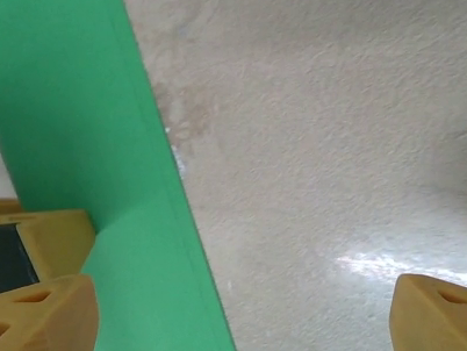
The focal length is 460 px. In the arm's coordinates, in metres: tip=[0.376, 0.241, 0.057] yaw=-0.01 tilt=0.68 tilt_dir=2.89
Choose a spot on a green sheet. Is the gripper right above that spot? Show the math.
Green sheet: pixel (49, 45)
Going straight down, the gripper lands at: (344, 214)
Offset right in the picture ~ -0.137 m
Offset up in the picture ~ 0.037 m
Picture right, in the arm's axes = (cos(yaw), sin(yaw)) = (cos(-0.01), sin(-0.01)) = (1.000, -0.010)
Picture up, in the arm's axes = (-sin(yaw), cos(yaw)) = (0.010, 1.000)
Move = offset right * picture right + offset up * picture up = -0.137 * (1.000, -0.010) + 0.037 * (0.010, 1.000) = (-0.137, 0.038) m
New position = tip + move = (0.376, 0.241) + (-0.137, 0.038) = (0.239, 0.279) m
Length of the move = sqrt((-0.137)**2 + 0.038**2) = 0.142 m
Lined up (within 0.02 m)? 0.142 >= 0.02, so no
